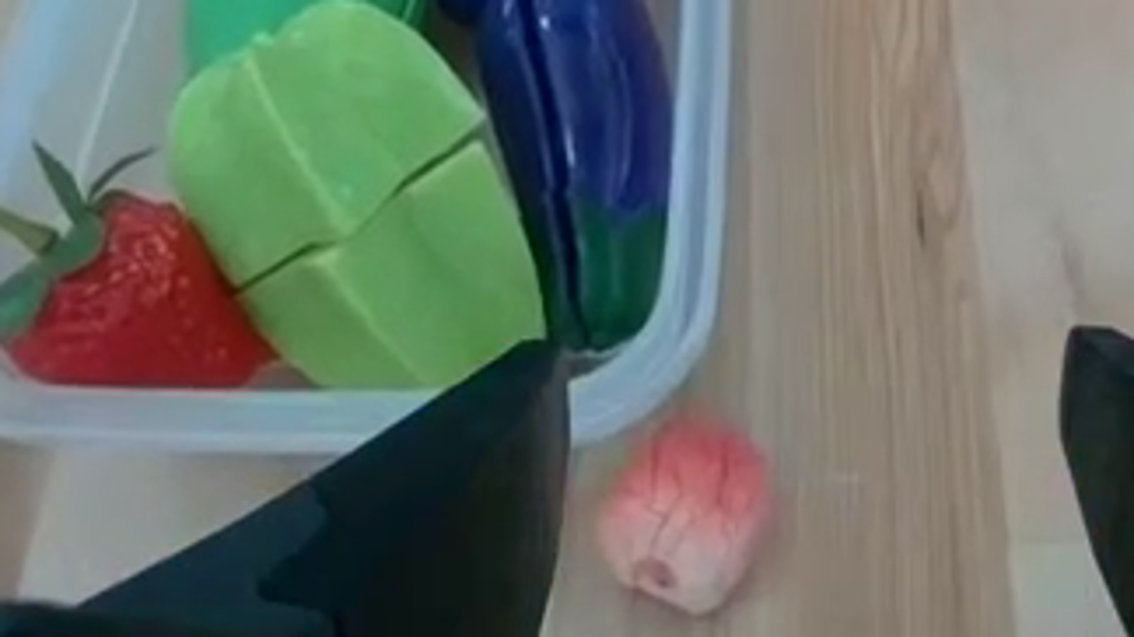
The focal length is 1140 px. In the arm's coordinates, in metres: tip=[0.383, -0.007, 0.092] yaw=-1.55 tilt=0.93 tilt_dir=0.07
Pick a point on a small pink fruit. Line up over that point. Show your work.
Small pink fruit: pixel (687, 502)
Going straight down, the gripper lands at: (805, 617)
Error right in the picture ≈ -0.018 m
Error up in the picture ≈ 0.012 m
Picture right, in the arm's axes = (cos(yaw), sin(yaw)) = (cos(-1.55), sin(-1.55)) = (0.021, -1.000)
Picture up, in the arm's axes = (-sin(yaw), cos(yaw)) = (1.000, 0.021)
Move = error right × picture right + error up × picture up = -0.018 × (0.021, -1.000) + 0.012 × (1.000, 0.021) = (0.012, 0.018) m
Target = tip + move = (0.383, -0.007) + (0.012, 0.018) = (0.395, 0.011) m
Length of the move = √(0.012² + 0.018²) = 0.022 m
Lined up to begin with (within 0.02 m)? 0.022 ≥ 0.02, so no
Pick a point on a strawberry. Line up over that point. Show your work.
Strawberry: pixel (113, 313)
Going straight down, the gripper lands at: (805, 617)
Error right in the picture ≈ -0.099 m
Error up in the picture ≈ 0.031 m
Picture right, in the arm's axes = (cos(yaw), sin(yaw)) = (cos(-1.55), sin(-1.55)) = (0.021, -1.000)
Picture up, in the arm's axes = (-sin(yaw), cos(yaw)) = (1.000, 0.021)
Move = error right × picture right + error up × picture up = -0.099 × (0.021, -1.000) + 0.031 × (1.000, 0.021) = (0.029, 0.100) m
Target = tip + move = (0.383, -0.007) + (0.029, 0.100) = (0.412, 0.093) m
Length of the move = √(0.029² + 0.100²) = 0.104 m
Lined up to begin with (within 0.02 m)? 0.104 ≥ 0.02, so no
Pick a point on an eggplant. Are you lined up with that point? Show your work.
Eggplant: pixel (572, 71)
Going straight down, the gripper lands at: (805, 617)
Error right in the picture ≈ -0.037 m
Error up in the picture ≈ 0.086 m
Picture right, in the arm's axes = (cos(yaw), sin(yaw)) = (cos(-1.55), sin(-1.55)) = (0.021, -1.000)
Picture up, in the arm's axes = (-sin(yaw), cos(yaw)) = (1.000, 0.021)
Move = error right × picture right + error up × picture up = -0.037 × (0.021, -1.000) + 0.086 × (1.000, 0.021) = (0.085, 0.039) m
Target = tip + move = (0.383, -0.007) + (0.085, 0.039) = (0.468, 0.032) m
Length of the move = √(0.085² + 0.039²) = 0.094 m
Lined up (within 0.02 m)? 0.094 ≥ 0.02, so no
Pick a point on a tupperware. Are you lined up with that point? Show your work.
Tupperware: pixel (89, 75)
Going straight down, the gripper lands at: (805, 617)
Error right in the picture ≈ -0.120 m
Error up in the picture ≈ 0.080 m
Picture right, in the arm's axes = (cos(yaw), sin(yaw)) = (cos(-1.55), sin(-1.55)) = (0.021, -1.000)
Picture up, in the arm's axes = (-sin(yaw), cos(yaw)) = (1.000, 0.021)
Move = error right × picture right + error up × picture up = -0.120 × (0.021, -1.000) + 0.080 × (1.000, 0.021) = (0.077, 0.122) m
Target = tip + move = (0.383, -0.007) + (0.077, 0.122) = (0.460, 0.115) m
Length of the move = √(0.077² + 0.122²) = 0.144 m
Lined up (within 0.02 m)? 0.144 ≥ 0.02, so no
